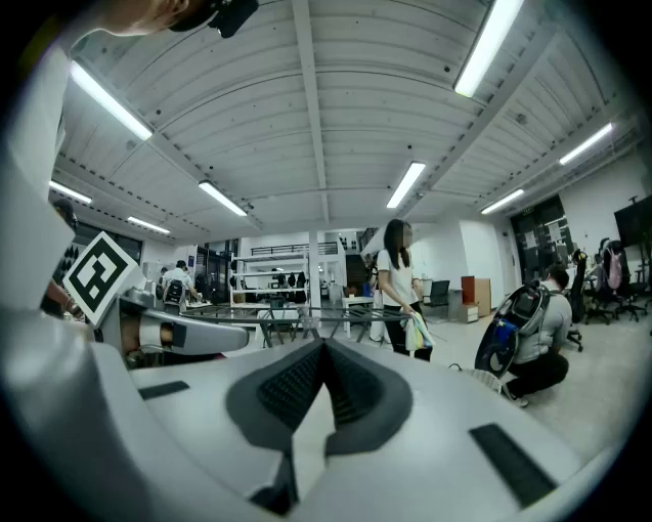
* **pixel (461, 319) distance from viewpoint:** 2.59 metres.
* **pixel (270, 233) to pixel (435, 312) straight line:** 5.09 metres.
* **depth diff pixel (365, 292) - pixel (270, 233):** -0.96 metres.
